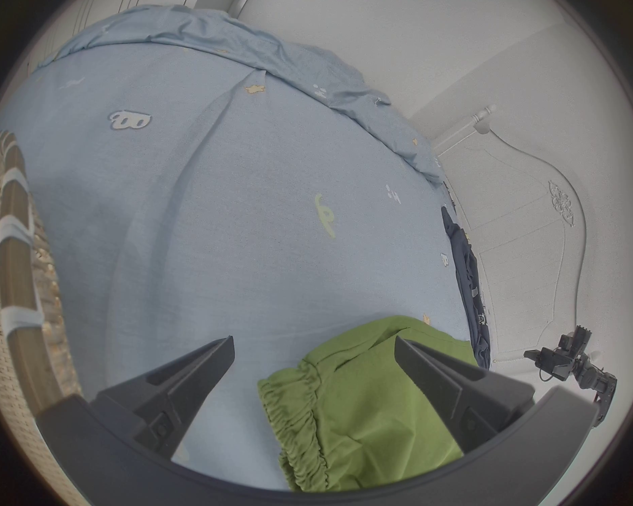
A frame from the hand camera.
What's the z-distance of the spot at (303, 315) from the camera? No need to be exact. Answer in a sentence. The camera is separated from the spot at (303, 315) by 13 centimeters.
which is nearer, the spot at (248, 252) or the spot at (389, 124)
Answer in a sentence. Measured from the camera, the closer of the spot at (248, 252) and the spot at (389, 124) is the spot at (248, 252).
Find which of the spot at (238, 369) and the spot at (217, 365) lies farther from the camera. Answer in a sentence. Of the spot at (238, 369) and the spot at (217, 365), the more remote from the camera is the spot at (238, 369).
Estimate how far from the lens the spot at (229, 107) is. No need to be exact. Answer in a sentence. The spot at (229, 107) appears at a camera distance of 16 centimeters.
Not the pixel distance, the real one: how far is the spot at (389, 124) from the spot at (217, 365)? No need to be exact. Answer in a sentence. The Euclidean distance from the spot at (389, 124) to the spot at (217, 365) measures 61 centimeters.
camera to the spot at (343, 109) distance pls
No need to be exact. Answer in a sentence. The camera sees the spot at (343, 109) at a depth of 34 centimeters.
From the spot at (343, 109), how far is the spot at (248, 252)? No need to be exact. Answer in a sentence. The segment joining the spot at (343, 109) and the spot at (248, 252) has a length of 41 centimeters.
